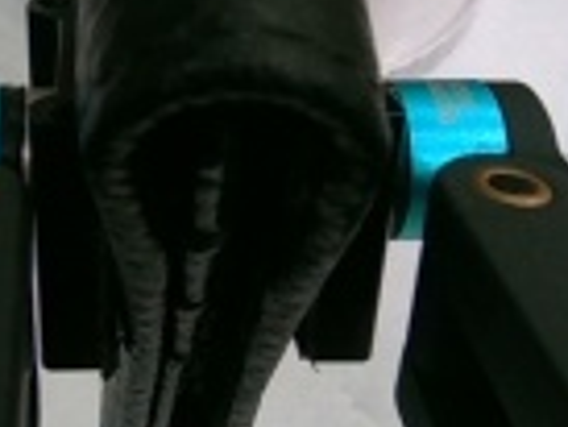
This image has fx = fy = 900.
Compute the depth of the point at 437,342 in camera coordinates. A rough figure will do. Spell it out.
eighty-two millimetres
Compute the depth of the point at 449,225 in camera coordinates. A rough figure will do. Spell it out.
seventy-nine millimetres
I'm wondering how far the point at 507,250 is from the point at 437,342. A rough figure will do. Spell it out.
thirteen millimetres
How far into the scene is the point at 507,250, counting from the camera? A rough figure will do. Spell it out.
seventy-three millimetres
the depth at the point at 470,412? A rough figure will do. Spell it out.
seventy-eight millimetres
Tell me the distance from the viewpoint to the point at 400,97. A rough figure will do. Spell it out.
ninety-three millimetres
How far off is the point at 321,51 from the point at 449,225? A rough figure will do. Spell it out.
eighteen millimetres
